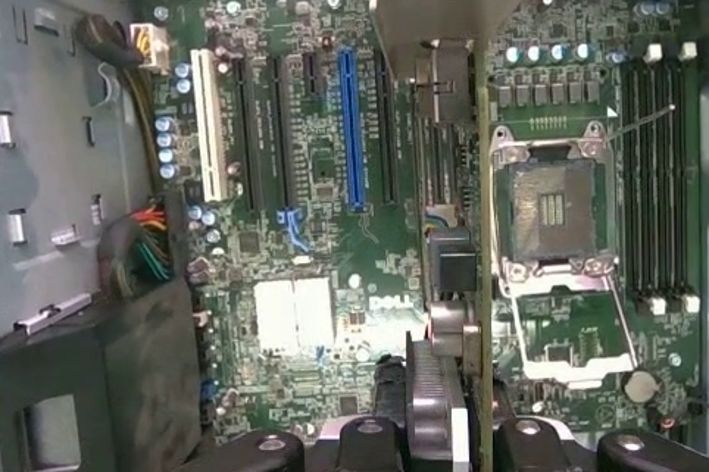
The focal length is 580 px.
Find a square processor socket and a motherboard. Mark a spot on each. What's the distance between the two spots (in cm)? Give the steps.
Square processor socket: at (552, 193), depth ≈ 34.5 cm
Motherboard: at (314, 174), depth ≈ 34.3 cm
Difference across the image ≈ 14.2 cm
Depth difference = 34.5 - 34.3 = 0.2 cm
Total distance = √(difference across the image² + depth difference²) = √(14.2² + 0.2²) = 14.2 cm
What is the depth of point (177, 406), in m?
0.301
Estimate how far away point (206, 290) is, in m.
0.349
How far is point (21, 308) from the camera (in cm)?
22.3
